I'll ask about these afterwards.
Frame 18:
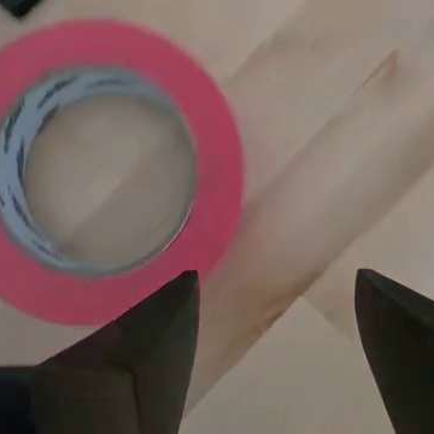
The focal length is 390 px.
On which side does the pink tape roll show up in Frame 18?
Left
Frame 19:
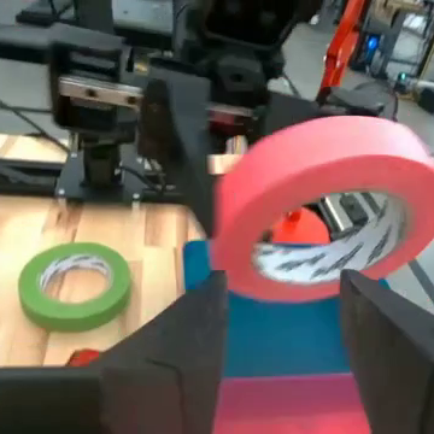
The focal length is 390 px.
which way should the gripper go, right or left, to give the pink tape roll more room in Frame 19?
Left
